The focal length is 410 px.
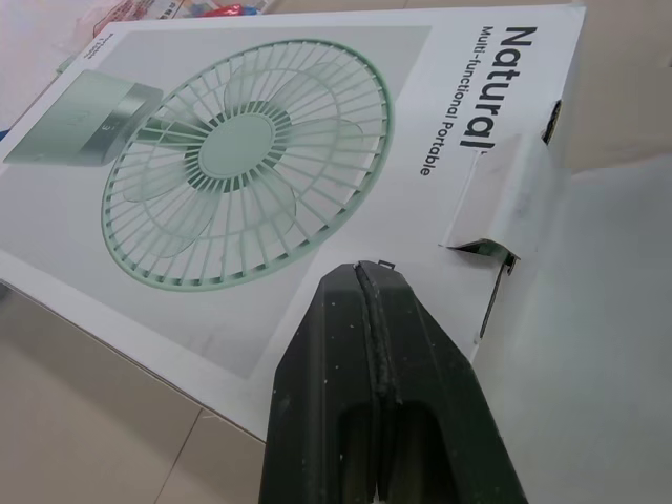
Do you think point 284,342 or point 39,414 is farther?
point 39,414

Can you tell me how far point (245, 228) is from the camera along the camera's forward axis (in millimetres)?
125

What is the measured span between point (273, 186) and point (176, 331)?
52 mm

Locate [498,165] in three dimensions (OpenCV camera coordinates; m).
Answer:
(0.041, -0.021, 0.103)

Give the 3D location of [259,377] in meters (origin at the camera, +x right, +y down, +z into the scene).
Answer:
(-0.018, 0.030, 0.098)

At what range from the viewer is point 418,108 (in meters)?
0.13

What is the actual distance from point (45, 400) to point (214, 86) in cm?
18.7

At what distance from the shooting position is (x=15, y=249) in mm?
157

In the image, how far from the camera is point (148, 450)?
182mm

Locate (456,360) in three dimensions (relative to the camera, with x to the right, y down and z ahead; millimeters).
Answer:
(19, 18, 65)

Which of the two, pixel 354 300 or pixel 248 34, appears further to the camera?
pixel 248 34

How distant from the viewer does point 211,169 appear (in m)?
0.14

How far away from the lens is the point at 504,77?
124mm

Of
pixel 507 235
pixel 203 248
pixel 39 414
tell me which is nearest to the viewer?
pixel 507 235

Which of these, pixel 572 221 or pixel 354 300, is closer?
pixel 354 300

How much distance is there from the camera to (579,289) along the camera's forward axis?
6.13 inches

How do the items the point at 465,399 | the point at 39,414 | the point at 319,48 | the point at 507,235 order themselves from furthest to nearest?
the point at 39,414, the point at 319,48, the point at 507,235, the point at 465,399

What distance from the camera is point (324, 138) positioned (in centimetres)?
13.5

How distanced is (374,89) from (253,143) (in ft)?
0.15

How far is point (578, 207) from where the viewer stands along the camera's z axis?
0.560 ft

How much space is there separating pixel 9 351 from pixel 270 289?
229 millimetres

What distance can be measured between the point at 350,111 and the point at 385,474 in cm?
11.0

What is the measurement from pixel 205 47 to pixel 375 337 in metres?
0.17
